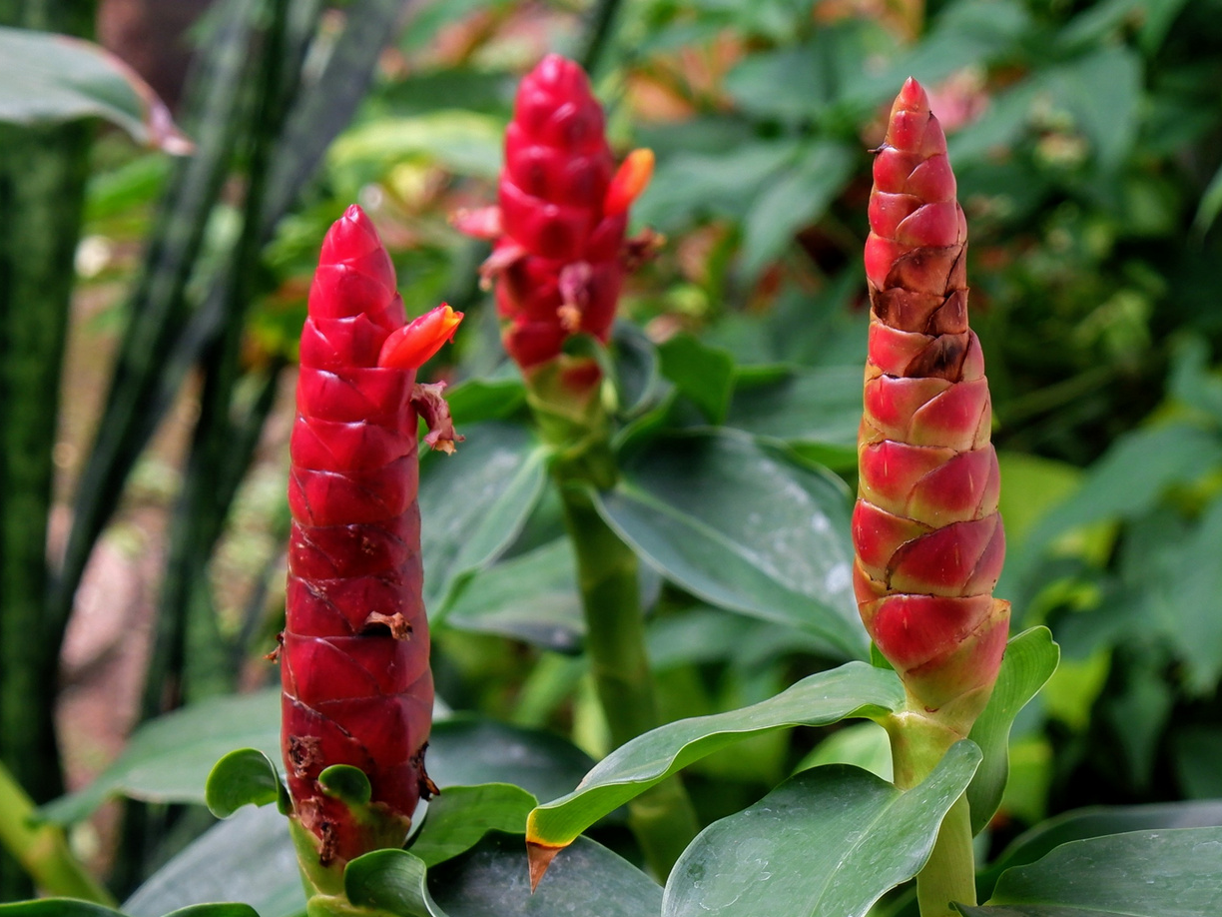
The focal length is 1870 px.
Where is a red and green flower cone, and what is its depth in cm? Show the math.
Location: (359, 548)
Edges: (339, 865), (364, 217)
Apparent span = sqrt((364 - 339)^2 + (865 - 217)^2) = 648 px
Real span ≈ 13.6 cm
Depth = focal length * real span / apparent span = 1870 * 13.6 / 648 = 39.2 cm
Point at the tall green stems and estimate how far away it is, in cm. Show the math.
Location: (613, 612)
Edges: (554, 365), (663, 880)
Apparent span = sqrt((663 - 554)^2 + (880 - 365)^2) = 526 px
Real span ≈ 14.9 cm
Depth = focal length * real span / apparent span = 1870 * 14.9 / 526 = 53.0 cm
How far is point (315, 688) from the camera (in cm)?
39.8
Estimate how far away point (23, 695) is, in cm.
75.0
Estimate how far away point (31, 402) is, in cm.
73.0
